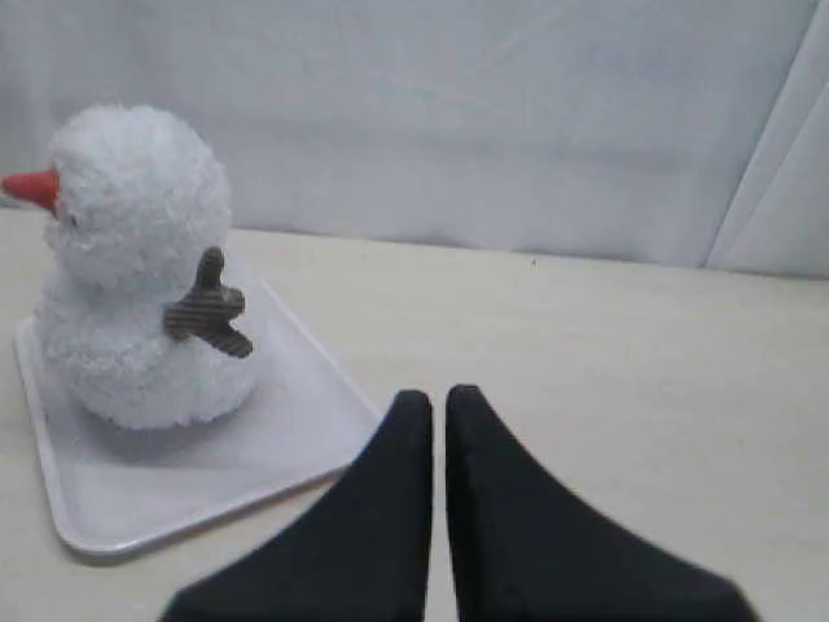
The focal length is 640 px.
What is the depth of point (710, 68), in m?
0.64
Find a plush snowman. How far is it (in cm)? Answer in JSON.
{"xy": [150, 329], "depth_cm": 35.4}
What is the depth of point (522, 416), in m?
0.47
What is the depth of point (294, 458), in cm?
40.2
